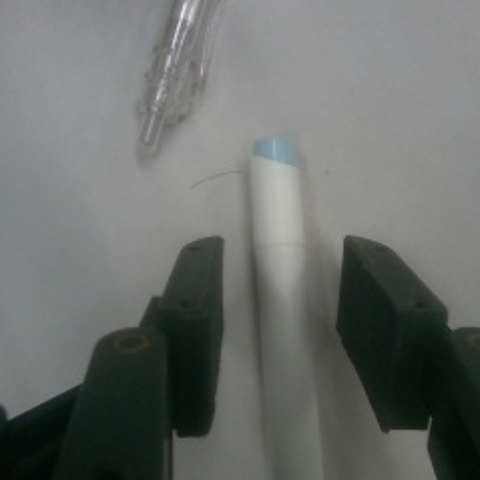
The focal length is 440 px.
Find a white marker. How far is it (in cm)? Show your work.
Location: (292, 414)
Edges: (260, 311), (304, 308)
Apparent size = √((304 − 260)² + (311 − 308)²) = 44 px
Physical size ≈ 1.1 cm
Distance from the camera = focal length × physical size / apparent size = 440 × 1.1 / 44 = 11.0 cm
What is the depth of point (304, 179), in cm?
12.1
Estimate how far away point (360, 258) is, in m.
0.084
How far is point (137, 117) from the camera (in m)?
0.126
